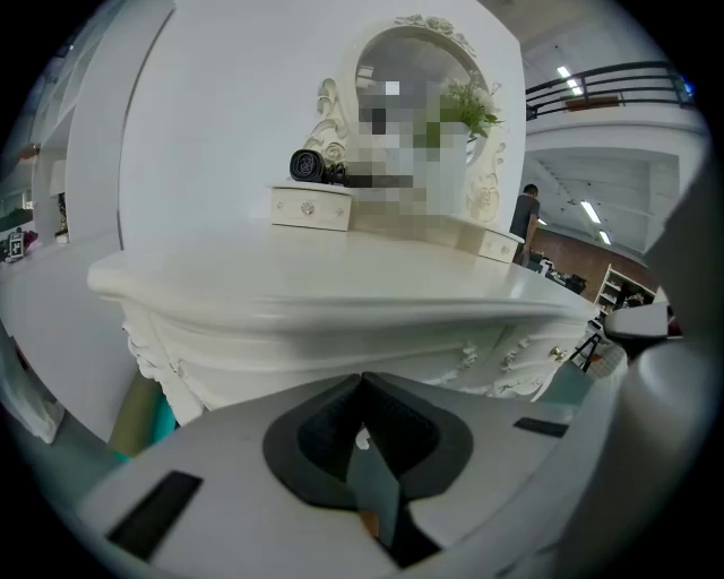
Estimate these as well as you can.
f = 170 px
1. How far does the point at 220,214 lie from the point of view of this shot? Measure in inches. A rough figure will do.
15 in
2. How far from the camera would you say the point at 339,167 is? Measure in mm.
339 mm
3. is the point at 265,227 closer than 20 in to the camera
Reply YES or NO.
YES
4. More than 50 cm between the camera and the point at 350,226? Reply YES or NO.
NO
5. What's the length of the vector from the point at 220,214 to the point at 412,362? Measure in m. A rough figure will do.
0.58 m
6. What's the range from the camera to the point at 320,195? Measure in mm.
314 mm
